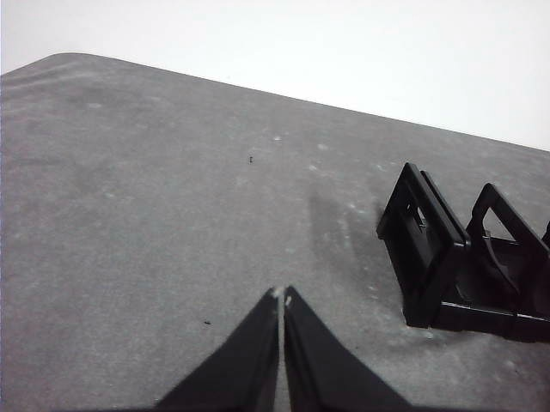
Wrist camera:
How far is point column 369, row 293 to the rack near column 447, row 257? Use a full sentence.
=> Measured in 3D, the distance from point column 369, row 293 to the rack near column 447, row 257 is 3 inches.
So is the rack near column 447, row 257 further from the camera than 5 inches, would you say? Answer yes or no.
=> yes
How far off is point column 58, row 173 from point column 8, row 305? Use a full sentence.
=> Measured in 3D, the distance from point column 8, row 305 to point column 58, row 173 is 6 inches.
From where this photo was taken, how far away is point column 521, row 117? Use a full sentence.
=> The camera's distance to point column 521, row 117 comes out to 28 inches.
Checking: how far is point column 66, row 82 from my camera right now? Use a full sentence.
=> From the viewpoint of this photo, point column 66, row 82 is 22 inches away.
Find the distance between point column 369, row 293 and the camera. Use a full sentence.
=> Along the camera's viewing axis, point column 369, row 293 is 12 inches out.
Quick one: point column 455, row 321 or point column 8, row 305, which is farther out from the camera? Use a full sentence.
=> Comparing point column 8, row 305 with point column 455, row 321, the object at greater depth is point column 455, row 321.
